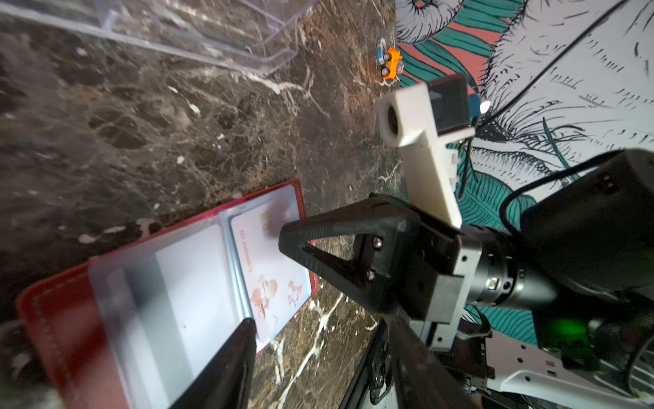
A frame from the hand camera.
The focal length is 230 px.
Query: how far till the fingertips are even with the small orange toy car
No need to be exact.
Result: Approx. 0.40 m.
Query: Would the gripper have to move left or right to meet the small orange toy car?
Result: Right.
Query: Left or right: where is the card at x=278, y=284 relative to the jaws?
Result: Left.
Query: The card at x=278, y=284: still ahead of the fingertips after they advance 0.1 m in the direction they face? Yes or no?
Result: No.
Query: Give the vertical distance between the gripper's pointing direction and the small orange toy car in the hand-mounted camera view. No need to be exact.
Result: 0.10 m up.
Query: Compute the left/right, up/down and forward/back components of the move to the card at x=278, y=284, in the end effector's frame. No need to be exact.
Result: 0.03 m left, then 0.04 m down, then 0.06 m forward.
